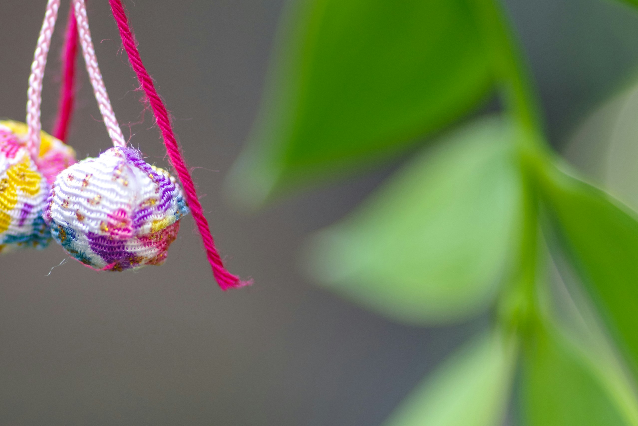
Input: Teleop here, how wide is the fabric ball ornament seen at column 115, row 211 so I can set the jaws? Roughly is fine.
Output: 16 millimetres
